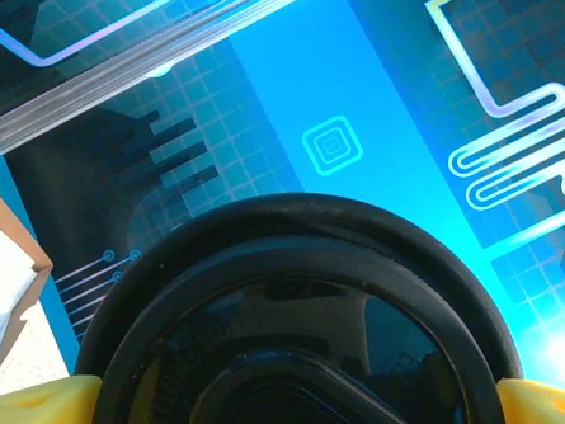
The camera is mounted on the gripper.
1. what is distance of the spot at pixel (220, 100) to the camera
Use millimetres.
The spot at pixel (220, 100) has a depth from the camera of 776mm.
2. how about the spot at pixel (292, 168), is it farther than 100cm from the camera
No.
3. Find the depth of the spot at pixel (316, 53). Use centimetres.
Relative to the camera, the spot at pixel (316, 53) sits at a depth of 76.1cm.
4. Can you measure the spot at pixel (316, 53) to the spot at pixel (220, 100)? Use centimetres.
The direct distance between the spot at pixel (316, 53) and the spot at pixel (220, 100) works out to 16.5cm.
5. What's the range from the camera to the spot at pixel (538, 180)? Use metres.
The estimated depth of the spot at pixel (538, 180) from the camera is 0.696m.
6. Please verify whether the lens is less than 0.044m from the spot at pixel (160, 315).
No.
